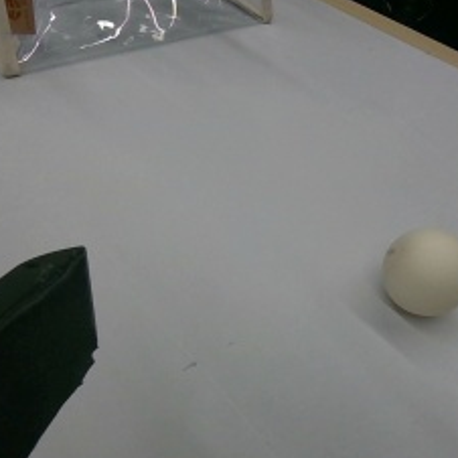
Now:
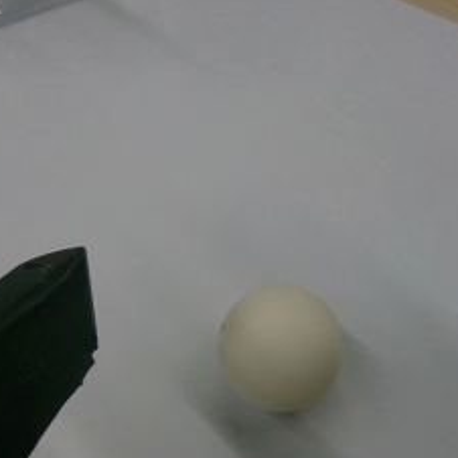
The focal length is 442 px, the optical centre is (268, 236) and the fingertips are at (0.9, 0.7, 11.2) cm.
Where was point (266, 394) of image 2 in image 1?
[417, 298]
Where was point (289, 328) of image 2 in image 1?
[445, 250]
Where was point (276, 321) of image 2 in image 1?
[437, 245]
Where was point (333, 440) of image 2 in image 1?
[447, 350]
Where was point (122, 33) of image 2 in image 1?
[248, 63]
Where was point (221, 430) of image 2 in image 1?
[373, 326]
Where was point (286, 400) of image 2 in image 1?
[429, 305]
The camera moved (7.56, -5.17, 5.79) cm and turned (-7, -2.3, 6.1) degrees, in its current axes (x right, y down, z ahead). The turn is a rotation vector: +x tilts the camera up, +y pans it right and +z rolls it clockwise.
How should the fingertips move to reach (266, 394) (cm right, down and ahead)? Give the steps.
In image 1: (417, 298)
Lens distortion: small
Without the rotation = (417, 298) rotated by (7, 2.3, -6.1) degrees = (439, 227)
Disparity in x = 439 - 266 = 173 px
Pixels from centre = 439 - 268 = 171 px
Depth = (focal length * move right - pixels from centre * move ahead) / disparity = (442 * 7.56 - 171 * 5.79) / 173 = (3341.52 - 990.09) / 173 = 2351.43 / 173 = 13.6 cm
Right of the camera = (x - centre x) * depth / focal length = (266 - 268) * 13.6 / 442 = -0.1 cm
Down from the camera = (y - centre y) * depth / focal length = (394 - 236) * 13.6 / 442 = 4.9 cm
From the fingertips = (right, down, depth) - fingertips = (-0.1, 4.9, 13.6) - (0.9, 0.7, 11.2) = (-1.0, 4.2, 2.4) cm
Is that point where the fingertips would close? no
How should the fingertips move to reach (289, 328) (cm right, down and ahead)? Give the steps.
In image 1: (445, 250)
Lens distortion: small
Without the rotation = (445, 250) rotated by (7, 2.3, -6.1) degrees = (465, 175)
Disparity in x = 465 - 289 = 176 px
Pixels from centre = 465 - 268 = 197 px
Depth = (focal length * move right - pixels from centre * move ahead) / disparity = (442 * 7.56 - 197 * 5.79) / 176 = (3341.52 - 1140.63) / 176 = 2200.89 / 176 = 12.5 cm
Right of the camera = (x - centre x) * depth / focal length = (289 - 268) * 12.5 / 442 = 0.6 cm
Down from the camera = (y - centre y) * depth / focal length = (328 - 236) * 12.5 / 442 = 2.6 cm
From the fingertips = (right, down, depth) - fingertips = (0.6, 2.6, 12.5) - (0.9, 0.7, 11.2) = (-0.3, 1.9, 1.3) cm
Is that point where the fingertips would close? no
